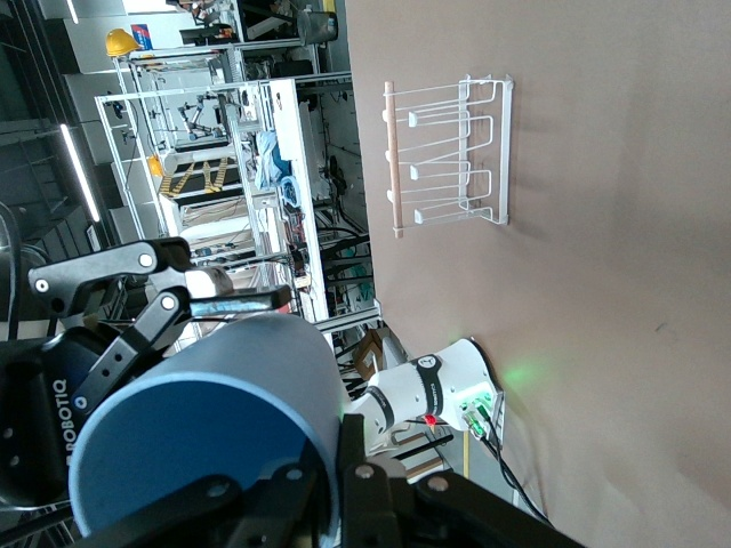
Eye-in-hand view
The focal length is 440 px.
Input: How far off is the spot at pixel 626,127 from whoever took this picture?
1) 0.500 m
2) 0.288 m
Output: 1)
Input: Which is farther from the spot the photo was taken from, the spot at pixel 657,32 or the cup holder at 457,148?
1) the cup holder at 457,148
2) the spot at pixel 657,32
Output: 1)
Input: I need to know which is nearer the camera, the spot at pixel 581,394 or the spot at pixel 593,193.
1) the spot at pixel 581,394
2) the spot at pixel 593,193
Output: 2)
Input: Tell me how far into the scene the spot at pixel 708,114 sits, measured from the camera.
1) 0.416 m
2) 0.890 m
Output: 1)
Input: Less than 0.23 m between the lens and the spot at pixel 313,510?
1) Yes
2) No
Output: 1)
